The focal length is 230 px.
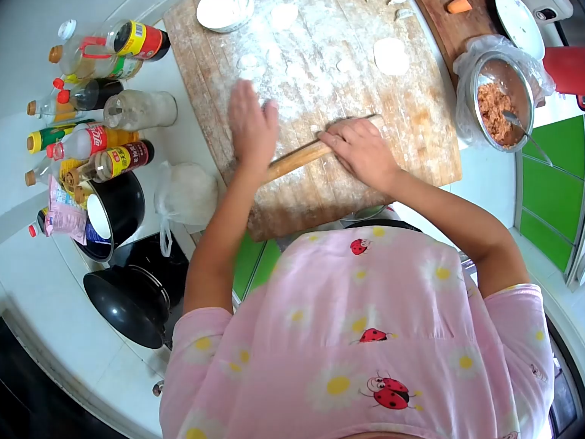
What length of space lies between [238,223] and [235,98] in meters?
0.223

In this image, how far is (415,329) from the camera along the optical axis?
0.599 feet

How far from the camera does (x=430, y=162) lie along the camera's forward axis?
1.312 feet

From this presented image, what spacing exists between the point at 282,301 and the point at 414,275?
153mm

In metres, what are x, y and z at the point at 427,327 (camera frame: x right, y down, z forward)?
(0.128, 0.104, 0.178)

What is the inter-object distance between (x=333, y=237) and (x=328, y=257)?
42 mm

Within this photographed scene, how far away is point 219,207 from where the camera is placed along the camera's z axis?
0.361 m

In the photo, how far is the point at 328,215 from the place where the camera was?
18.38 inches

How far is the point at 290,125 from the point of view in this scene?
0.402 m

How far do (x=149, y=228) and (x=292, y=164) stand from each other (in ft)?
1.447

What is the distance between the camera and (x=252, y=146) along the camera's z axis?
14.51 inches

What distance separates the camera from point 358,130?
1.156ft

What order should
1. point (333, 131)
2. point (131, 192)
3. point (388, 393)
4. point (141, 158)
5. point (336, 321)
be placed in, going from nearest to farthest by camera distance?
1. point (388, 393)
2. point (336, 321)
3. point (333, 131)
4. point (141, 158)
5. point (131, 192)

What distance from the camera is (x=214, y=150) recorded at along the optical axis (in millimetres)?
432

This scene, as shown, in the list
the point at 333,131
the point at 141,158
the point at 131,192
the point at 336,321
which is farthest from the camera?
the point at 131,192

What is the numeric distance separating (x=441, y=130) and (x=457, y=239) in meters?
0.229

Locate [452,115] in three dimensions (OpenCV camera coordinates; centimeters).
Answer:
(32.4, -20.5, 35.3)

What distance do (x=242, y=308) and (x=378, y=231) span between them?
0.224m

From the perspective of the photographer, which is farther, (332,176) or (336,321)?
(332,176)

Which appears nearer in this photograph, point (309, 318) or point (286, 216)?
point (309, 318)

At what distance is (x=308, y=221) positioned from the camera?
47.9cm

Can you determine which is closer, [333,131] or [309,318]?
[309,318]

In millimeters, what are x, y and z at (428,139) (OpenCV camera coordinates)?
(267, -153, 382)
